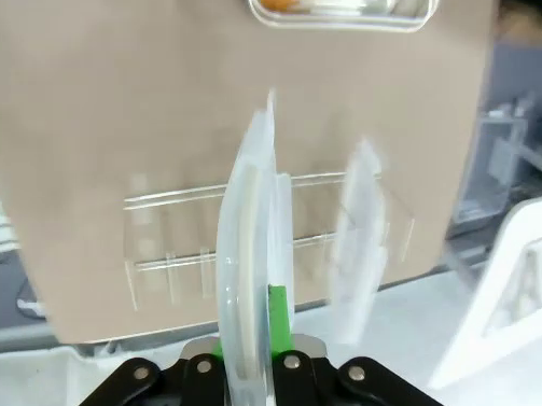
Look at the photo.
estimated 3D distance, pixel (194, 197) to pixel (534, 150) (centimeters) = 190
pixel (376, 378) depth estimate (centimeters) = 9
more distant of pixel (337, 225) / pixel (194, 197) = pixel (337, 225)
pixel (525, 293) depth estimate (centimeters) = 81
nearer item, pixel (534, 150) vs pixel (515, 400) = pixel (515, 400)
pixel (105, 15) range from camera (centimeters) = 30
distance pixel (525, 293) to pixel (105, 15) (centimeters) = 100
